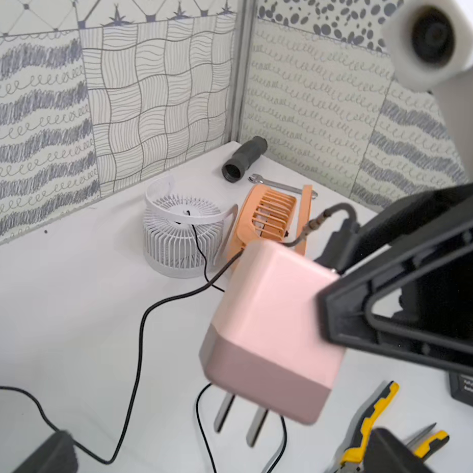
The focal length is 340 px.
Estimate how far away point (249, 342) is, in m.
0.112
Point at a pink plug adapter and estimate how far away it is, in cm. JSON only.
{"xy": [266, 354], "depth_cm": 11.3}
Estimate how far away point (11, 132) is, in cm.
50.4
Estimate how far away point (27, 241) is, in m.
0.557
